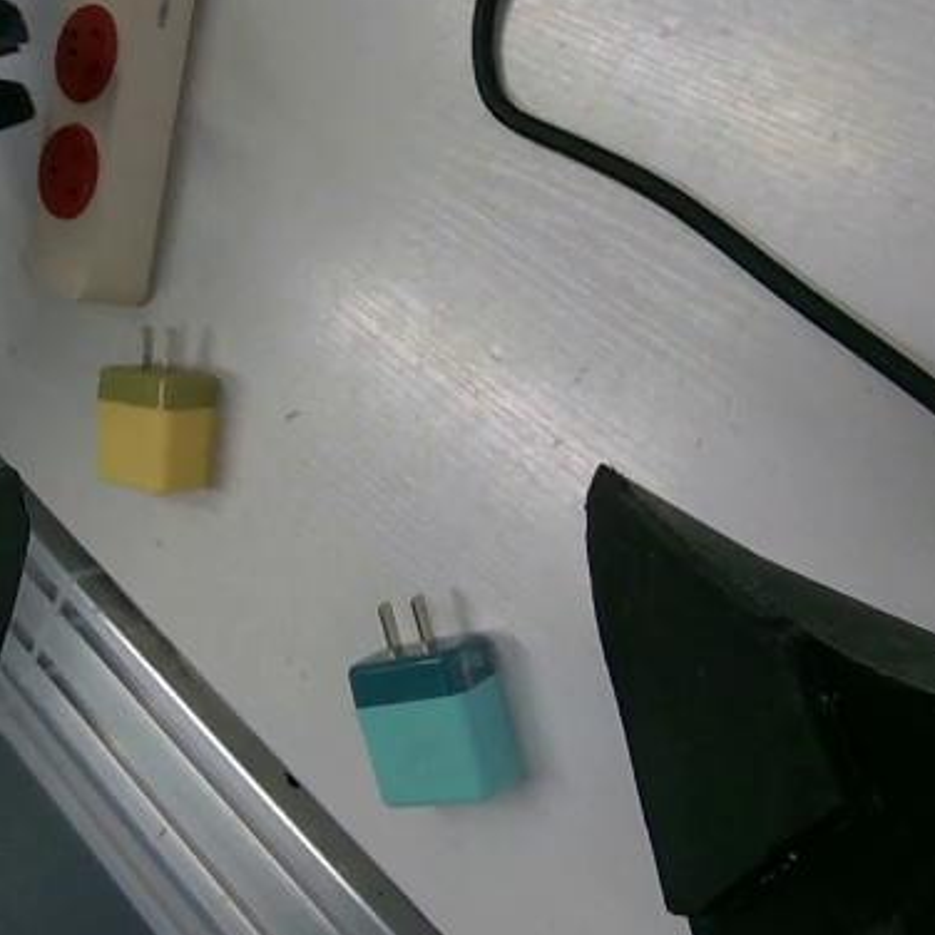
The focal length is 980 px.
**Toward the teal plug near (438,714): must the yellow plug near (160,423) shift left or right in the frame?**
right

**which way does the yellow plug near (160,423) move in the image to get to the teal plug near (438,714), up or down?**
down

